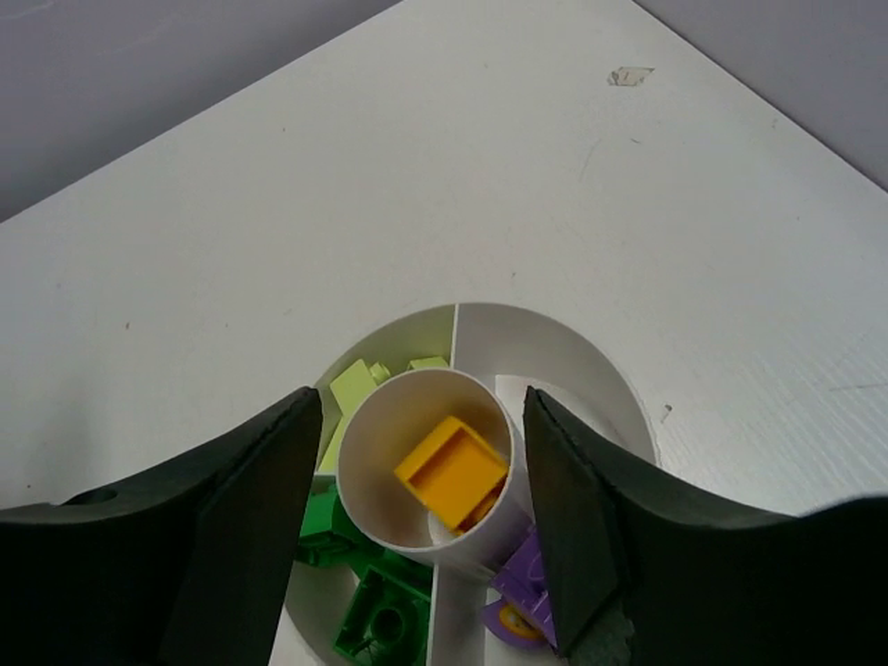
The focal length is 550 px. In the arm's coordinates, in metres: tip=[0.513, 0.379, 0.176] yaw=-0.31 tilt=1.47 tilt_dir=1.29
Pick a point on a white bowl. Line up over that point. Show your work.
White bowl: at (590, 364)
Spot straight below the gripper: (474, 475)
Gap right in the image ≈ 0.047 m
Gap up in the image ≈ 0.039 m
Image right, in the arm's axes = (cos(yaw), sin(yaw)) = (cos(-0.31), sin(-0.31)) = (0.952, -0.305)
Image up, in the arm's axes = (-sin(yaw), cos(yaw)) = (0.305, 0.952)
Move = gap right · image right + gap up · image up = 0.047 · (0.952, -0.305) + 0.039 · (0.305, 0.952) = (0.057, 0.023) m
New position = tip + move = (0.513, 0.379) + (0.057, 0.023) = (0.570, 0.402) m
Distance to move = √(0.057² + 0.023²) = 0.061 m
Lined up already (within 0.02 m)? 0.061 ≥ 0.02, so no
